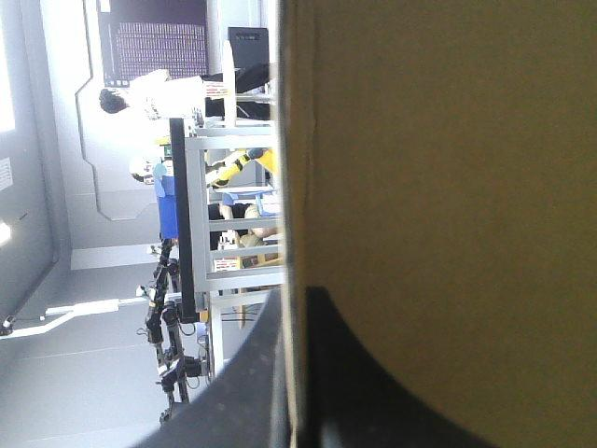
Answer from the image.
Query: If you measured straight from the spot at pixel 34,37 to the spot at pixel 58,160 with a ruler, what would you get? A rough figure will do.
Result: Around 1.3 m, point to point.
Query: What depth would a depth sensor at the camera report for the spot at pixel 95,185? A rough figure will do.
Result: Around 5.2 m.
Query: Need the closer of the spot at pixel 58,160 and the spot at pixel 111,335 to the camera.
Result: The nearer one is the spot at pixel 111,335.
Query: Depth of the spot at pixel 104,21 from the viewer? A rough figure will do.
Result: It's 4.7 m away.
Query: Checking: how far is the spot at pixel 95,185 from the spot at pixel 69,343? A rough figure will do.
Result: Best guess: 1.9 m.
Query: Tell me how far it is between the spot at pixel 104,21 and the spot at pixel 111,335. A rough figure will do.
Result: Roughly 3.1 m in a straight line.
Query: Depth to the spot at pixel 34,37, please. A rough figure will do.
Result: Close to 4.7 m.
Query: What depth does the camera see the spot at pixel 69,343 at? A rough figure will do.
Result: Roughly 4.1 m.
